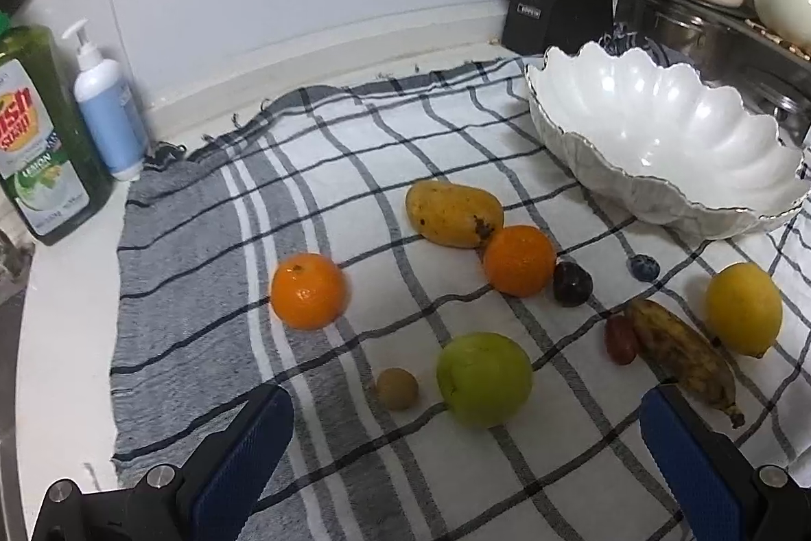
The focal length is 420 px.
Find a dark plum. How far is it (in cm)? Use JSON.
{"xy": [572, 284], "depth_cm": 25.7}
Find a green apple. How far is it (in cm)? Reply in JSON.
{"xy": [484, 380], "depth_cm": 19.1}
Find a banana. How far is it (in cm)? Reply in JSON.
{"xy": [683, 360], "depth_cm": 22.0}
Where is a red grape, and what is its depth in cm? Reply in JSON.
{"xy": [621, 340], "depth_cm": 23.7}
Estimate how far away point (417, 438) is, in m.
0.21
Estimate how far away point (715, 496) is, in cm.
6.4
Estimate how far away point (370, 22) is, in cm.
47.2
